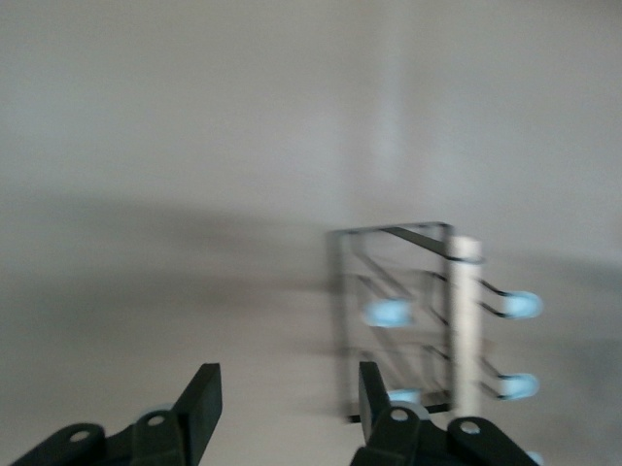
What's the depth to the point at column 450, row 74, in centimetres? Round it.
Roughly 40 centimetres
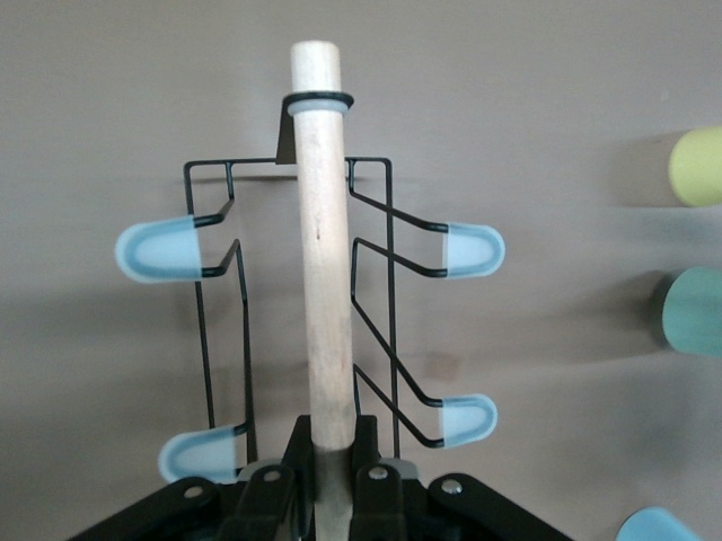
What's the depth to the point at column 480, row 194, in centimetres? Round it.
Roughly 37 centimetres
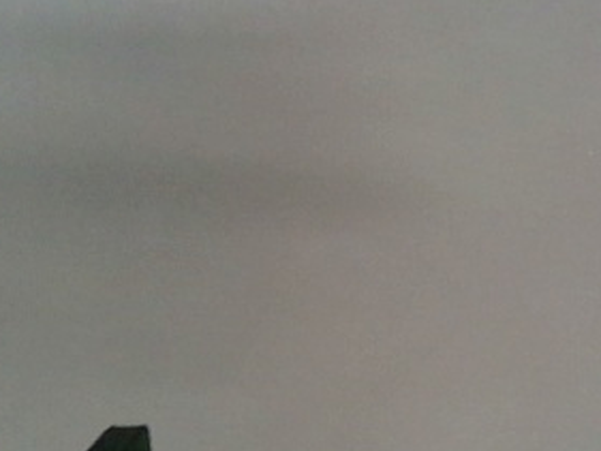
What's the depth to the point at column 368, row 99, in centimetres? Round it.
Roughly 53 centimetres
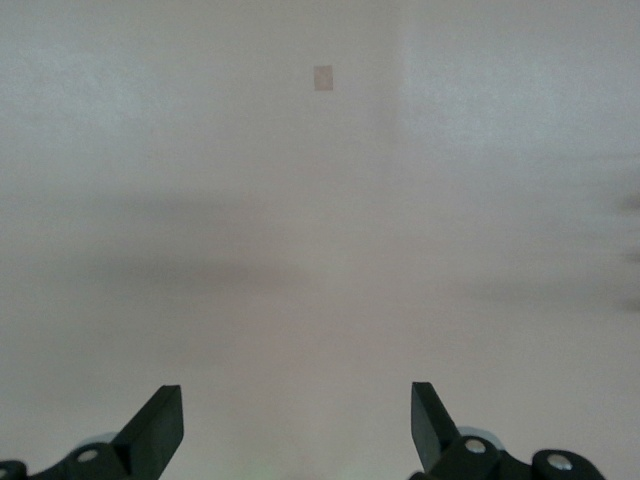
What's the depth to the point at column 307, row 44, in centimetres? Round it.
Roughly 48 centimetres
